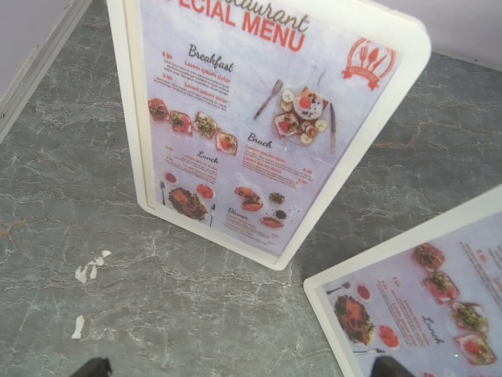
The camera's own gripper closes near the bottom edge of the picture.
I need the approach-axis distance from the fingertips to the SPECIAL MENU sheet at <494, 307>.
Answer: 5.0 centimeters from the fingertips.
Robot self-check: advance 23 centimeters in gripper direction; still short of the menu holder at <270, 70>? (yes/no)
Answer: no
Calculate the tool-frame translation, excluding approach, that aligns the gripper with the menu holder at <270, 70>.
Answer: 2.0 centimeters right and 8.7 centimeters up in the gripper's own frame.
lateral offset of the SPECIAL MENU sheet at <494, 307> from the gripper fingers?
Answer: Close to 14.0 centimeters right.
